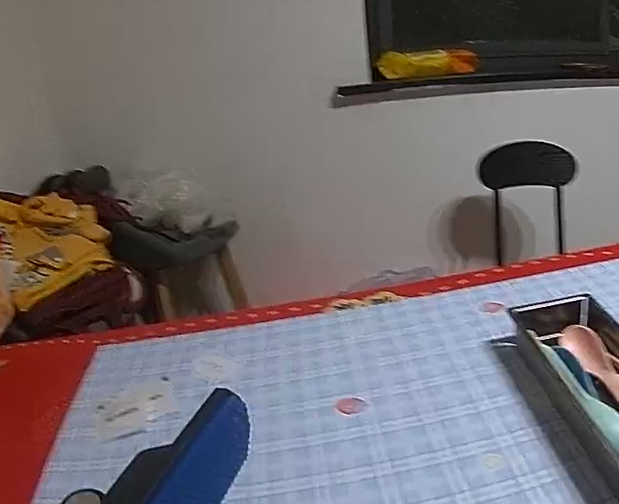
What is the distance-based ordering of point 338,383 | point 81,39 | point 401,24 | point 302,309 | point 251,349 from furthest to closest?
point 401,24, point 81,39, point 302,309, point 251,349, point 338,383

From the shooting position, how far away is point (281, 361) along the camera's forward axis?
1.859ft

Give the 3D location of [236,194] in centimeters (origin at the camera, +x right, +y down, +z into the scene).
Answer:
(-19.3, -14.6, 136.5)

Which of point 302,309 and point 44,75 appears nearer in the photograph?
point 302,309

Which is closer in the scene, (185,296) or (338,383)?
(338,383)

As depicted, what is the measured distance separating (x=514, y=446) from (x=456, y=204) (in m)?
1.090

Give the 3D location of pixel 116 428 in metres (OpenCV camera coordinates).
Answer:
(-0.204, 0.172, 0.496)

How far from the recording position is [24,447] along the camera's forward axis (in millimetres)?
481

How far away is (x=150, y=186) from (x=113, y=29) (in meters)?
0.441

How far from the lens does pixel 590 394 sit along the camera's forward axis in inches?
15.40

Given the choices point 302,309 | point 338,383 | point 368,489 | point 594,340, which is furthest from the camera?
point 302,309

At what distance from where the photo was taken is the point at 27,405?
55.1cm

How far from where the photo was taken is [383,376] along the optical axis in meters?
0.511

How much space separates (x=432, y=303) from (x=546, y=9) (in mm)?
1167

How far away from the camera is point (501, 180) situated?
1.217 metres

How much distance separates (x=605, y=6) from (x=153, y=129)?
53.46 inches

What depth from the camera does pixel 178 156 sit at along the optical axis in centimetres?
132.6

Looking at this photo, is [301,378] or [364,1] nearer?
[301,378]

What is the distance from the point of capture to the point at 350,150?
1345mm

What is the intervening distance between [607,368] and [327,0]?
3.636 ft

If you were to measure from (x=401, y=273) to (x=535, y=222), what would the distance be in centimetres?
41.4

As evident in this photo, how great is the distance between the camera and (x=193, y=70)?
1258mm

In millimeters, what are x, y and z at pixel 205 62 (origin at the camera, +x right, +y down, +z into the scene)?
(-280, -458, 1255)
